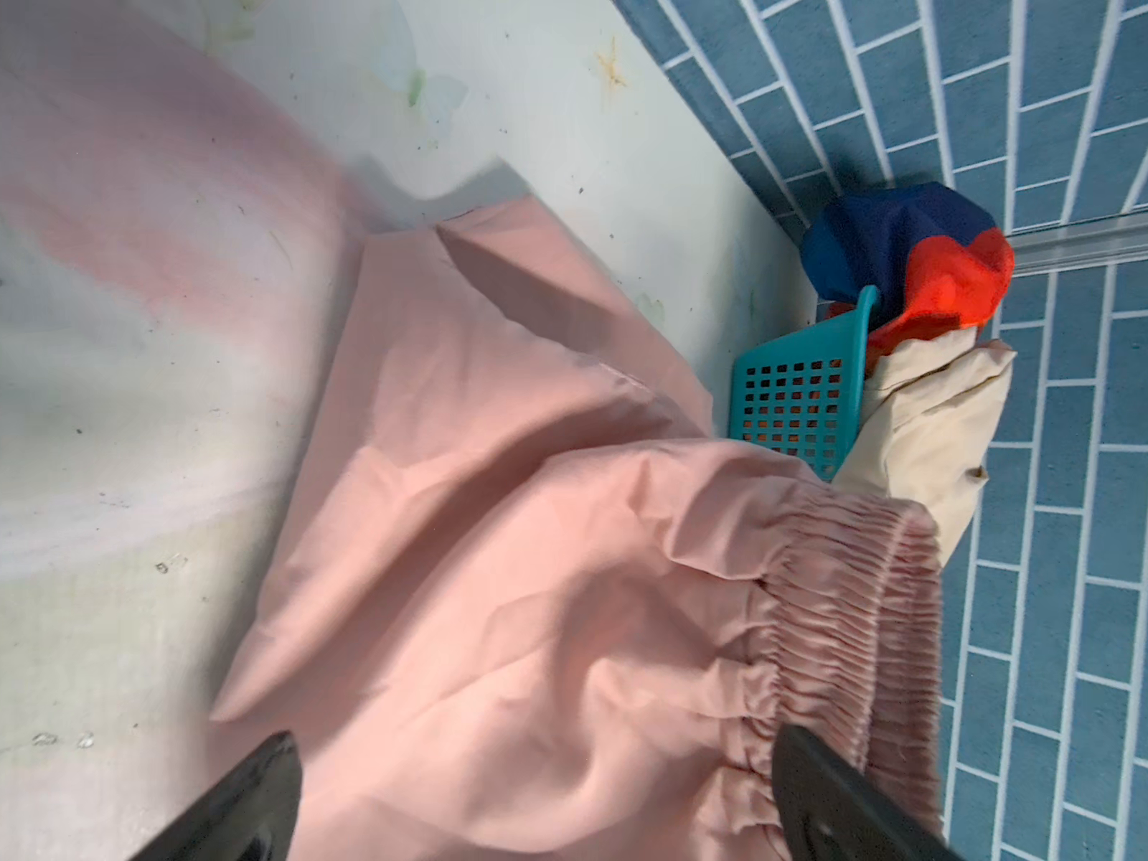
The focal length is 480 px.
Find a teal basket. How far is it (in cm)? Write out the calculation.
Pixel: (799, 378)
Opposite edges: (734, 367), (862, 384)
Apparent size = sqrt((862 - 734)**2 + (384 - 367)**2) = 129 px
Physical size ~ 10.6 cm
Distance = focal length * physical size / apparent size = 480 * 10.6 / 129 = 39.4 cm
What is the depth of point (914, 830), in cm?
6.6
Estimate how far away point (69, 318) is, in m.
0.131
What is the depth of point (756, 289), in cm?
47.4
